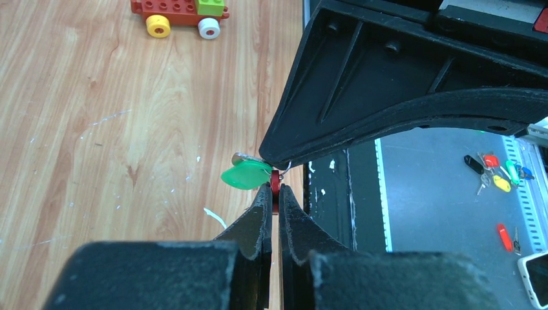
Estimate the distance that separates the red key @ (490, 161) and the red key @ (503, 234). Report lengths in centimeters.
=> Best guess: 13.8 cm.
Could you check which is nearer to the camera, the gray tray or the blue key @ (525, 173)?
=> The gray tray.
